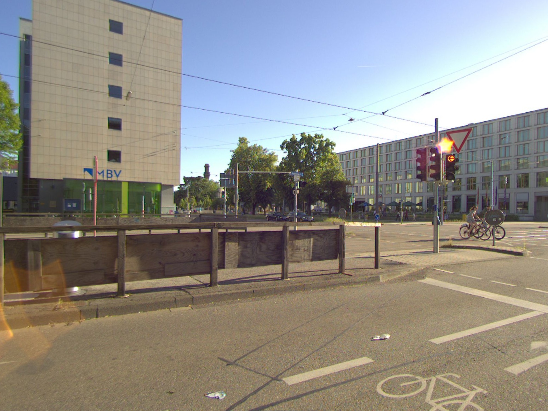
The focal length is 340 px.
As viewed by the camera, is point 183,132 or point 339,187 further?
point 339,187

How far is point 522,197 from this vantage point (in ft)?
239

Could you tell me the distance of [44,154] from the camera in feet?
109

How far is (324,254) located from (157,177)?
34557 millimetres

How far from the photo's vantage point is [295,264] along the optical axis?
804 cm

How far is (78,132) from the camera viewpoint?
114ft

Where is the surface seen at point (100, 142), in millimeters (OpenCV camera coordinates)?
(-18063, -6231, 35602)

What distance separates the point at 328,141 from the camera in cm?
6782

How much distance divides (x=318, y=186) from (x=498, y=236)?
143ft

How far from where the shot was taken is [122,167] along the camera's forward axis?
36.7m

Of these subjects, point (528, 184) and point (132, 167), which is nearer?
point (132, 167)

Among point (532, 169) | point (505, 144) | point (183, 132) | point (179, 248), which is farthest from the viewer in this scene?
point (505, 144)

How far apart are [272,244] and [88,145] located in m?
35.0

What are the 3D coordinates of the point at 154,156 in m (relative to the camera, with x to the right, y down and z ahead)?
(-13.31, -5.26, 38.21)

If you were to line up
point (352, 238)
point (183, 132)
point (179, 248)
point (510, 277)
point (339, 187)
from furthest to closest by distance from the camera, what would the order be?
point (339, 187) → point (183, 132) → point (352, 238) → point (510, 277) → point (179, 248)

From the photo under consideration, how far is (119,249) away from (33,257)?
3.41 ft

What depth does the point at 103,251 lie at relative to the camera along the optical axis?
16.5 feet

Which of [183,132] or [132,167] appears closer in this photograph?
[132,167]

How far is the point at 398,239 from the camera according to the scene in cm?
1605

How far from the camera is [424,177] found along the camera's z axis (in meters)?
11.2

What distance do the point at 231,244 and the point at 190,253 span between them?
2.38ft

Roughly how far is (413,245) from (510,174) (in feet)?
257

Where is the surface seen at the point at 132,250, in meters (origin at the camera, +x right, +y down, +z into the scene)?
(-2.17, 0.66, 5.22)
